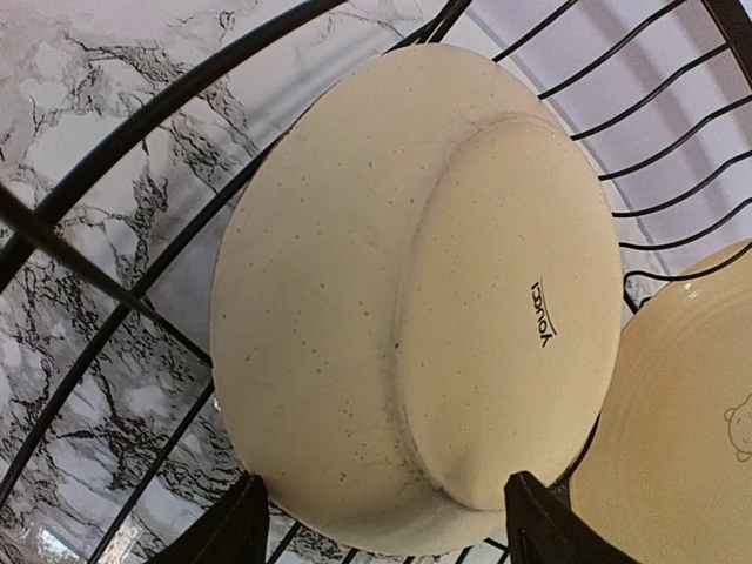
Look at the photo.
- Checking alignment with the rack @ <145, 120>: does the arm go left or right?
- Left.
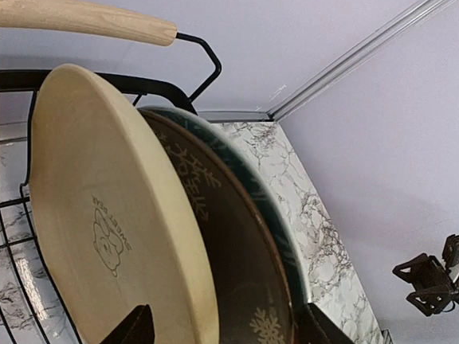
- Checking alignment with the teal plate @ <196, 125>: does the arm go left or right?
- Left.
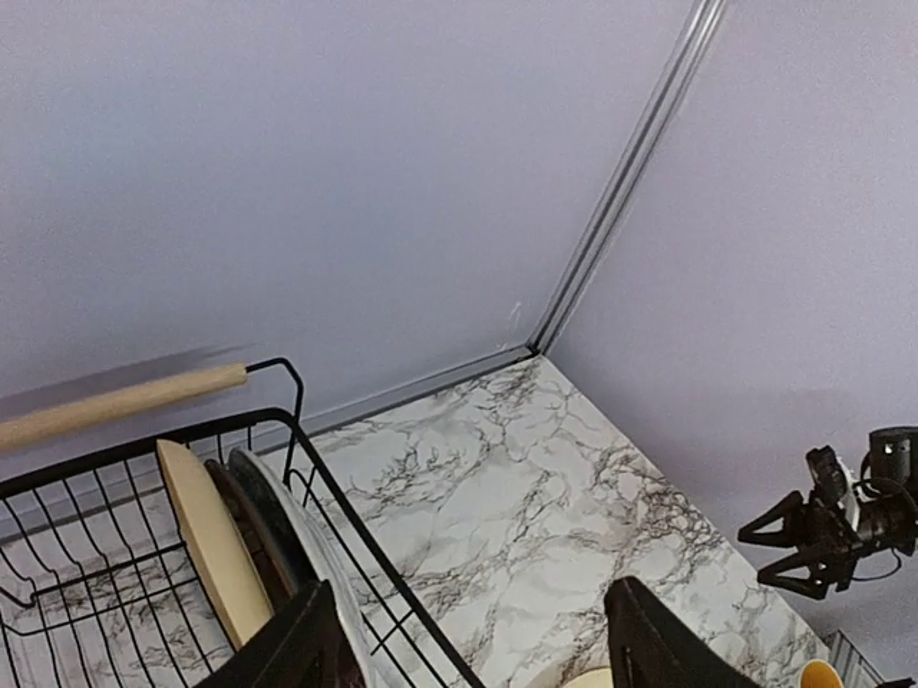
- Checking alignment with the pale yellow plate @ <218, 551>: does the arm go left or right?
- Left.
